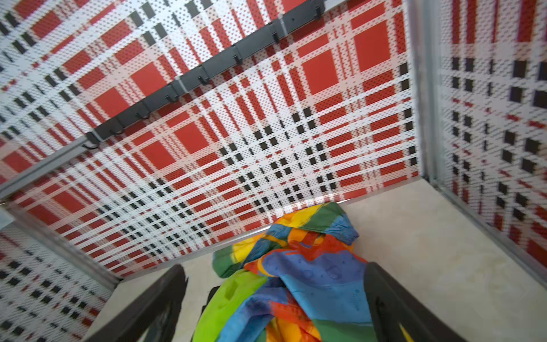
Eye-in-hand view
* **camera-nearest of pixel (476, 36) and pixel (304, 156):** pixel (476, 36)
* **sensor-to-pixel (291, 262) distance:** 12.3 inches
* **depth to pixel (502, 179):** 13.5 inches
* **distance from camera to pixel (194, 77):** 16.0 inches
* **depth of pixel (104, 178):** 22.5 inches
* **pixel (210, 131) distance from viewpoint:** 20.0 inches
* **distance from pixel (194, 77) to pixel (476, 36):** 19.7 inches
